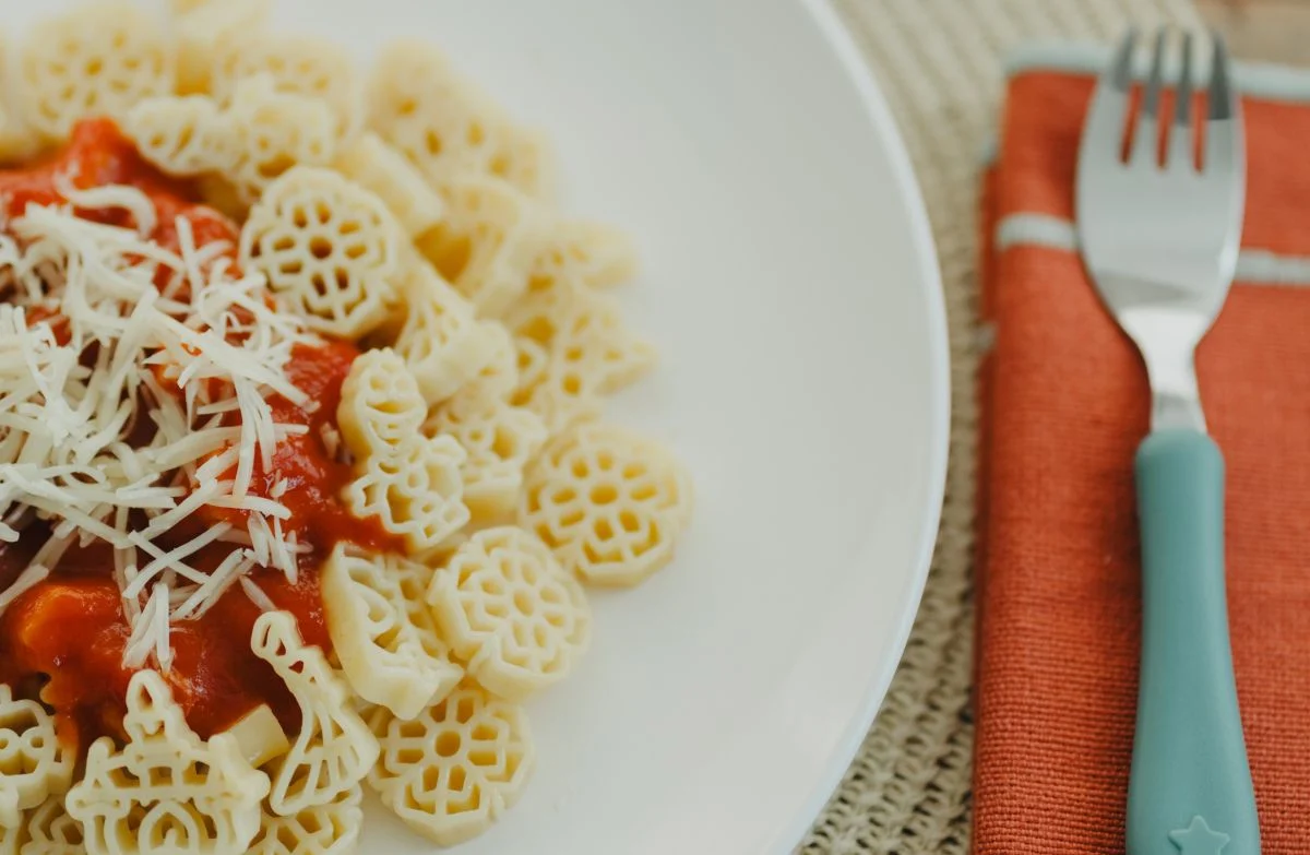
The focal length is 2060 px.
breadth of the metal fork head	25mm.
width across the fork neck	7mm.
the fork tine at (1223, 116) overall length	21mm.
